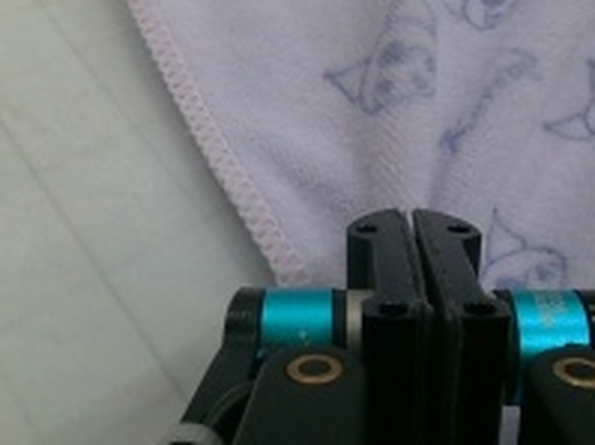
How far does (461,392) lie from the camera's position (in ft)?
0.242

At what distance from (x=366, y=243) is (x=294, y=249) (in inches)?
0.52

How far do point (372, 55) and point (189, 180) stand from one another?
0.046 meters

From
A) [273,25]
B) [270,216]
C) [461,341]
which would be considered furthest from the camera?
[273,25]

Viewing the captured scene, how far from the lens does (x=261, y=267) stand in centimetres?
10.4

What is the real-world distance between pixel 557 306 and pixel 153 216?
0.236ft

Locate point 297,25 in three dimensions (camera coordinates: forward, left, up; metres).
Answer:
(0.139, 0.000, 0.042)

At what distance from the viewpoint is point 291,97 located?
125mm

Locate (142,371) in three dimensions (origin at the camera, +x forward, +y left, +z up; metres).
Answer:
(0.104, 0.024, -0.024)

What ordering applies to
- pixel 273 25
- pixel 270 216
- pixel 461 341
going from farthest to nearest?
pixel 273 25, pixel 270 216, pixel 461 341

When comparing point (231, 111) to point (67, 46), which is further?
point (67, 46)

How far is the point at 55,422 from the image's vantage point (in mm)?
99

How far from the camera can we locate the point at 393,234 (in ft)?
0.303

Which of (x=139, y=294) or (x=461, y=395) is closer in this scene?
(x=461, y=395)

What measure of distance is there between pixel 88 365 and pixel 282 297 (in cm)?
3.9

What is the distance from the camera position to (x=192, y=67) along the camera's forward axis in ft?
0.401

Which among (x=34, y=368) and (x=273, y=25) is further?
(x=273, y=25)

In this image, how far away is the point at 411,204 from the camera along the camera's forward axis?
0.108 m

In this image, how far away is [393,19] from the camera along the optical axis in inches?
5.34

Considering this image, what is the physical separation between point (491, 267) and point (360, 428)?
5.6cm

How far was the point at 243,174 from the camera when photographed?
10.8cm

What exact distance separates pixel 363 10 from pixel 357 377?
0.329 feet

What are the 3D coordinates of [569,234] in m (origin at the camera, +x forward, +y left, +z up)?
(0.116, -0.050, -0.002)
